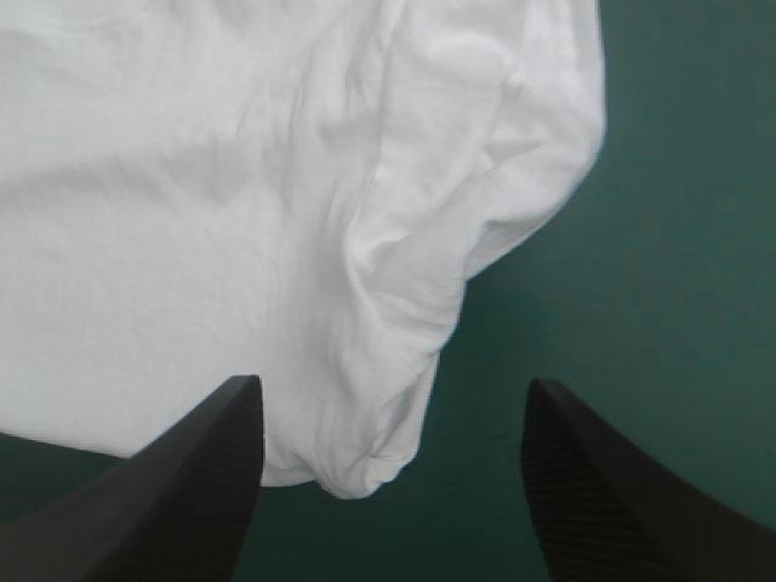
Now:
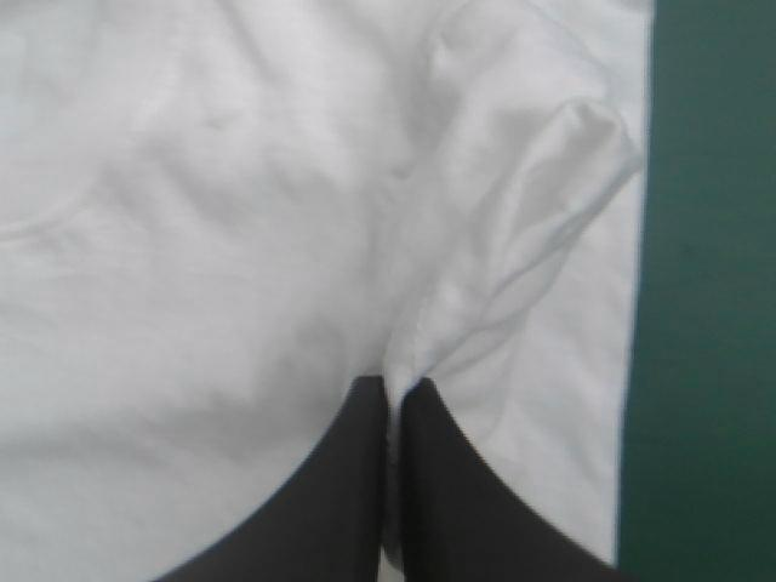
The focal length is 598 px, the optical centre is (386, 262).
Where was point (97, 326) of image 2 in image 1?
[131, 95]
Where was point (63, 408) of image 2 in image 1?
[99, 152]
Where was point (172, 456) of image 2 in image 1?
[172, 191]
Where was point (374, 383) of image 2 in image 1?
on the gripper
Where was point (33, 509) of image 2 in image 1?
[63, 229]
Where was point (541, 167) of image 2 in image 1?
out of view
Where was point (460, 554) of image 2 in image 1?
on the gripper
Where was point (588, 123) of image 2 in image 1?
out of view
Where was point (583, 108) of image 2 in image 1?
out of view
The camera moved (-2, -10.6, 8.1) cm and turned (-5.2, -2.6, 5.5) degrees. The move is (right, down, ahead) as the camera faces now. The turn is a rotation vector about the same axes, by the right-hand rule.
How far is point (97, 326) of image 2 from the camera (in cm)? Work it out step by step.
Same point in image 1: (131, 95)
Lens distortion: small
Without the rotation = (131, 95) rotated by (5.2, 2.6, -5.5) degrees = (138, 63)
Parallax in y = 63 - 326 = -263 px
Pixels from centre = 63 - 262 = -199 px
Depth = (focal length * move down - pixels from centre * move ahead) / parallax = (598 * (-10.6) - (-199) * 8.1) / (-263) = (-6338.8 - (-1611.9)) / (-263) = -4726.9 / (-263) = 18.0 cm
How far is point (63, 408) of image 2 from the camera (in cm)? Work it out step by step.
Same point in image 1: (99, 152)
Lens distortion: small
Without the rotation = (99, 152) rotated by (5.2, 2.6, -5.5) degrees = (115, 125)
Parallax in y = 125 - 408 = -283 px
Pixels from centre = 125 - 262 = -137 px
Depth = (focal length * move down - pixels from centre * move ahead) / parallax = (598 * (-10.6) - (-137) * 8.1) / (-283) = (-6338.8 - (-1109.7)) / (-283) = -5229.1 / (-283) = 18.5 cm
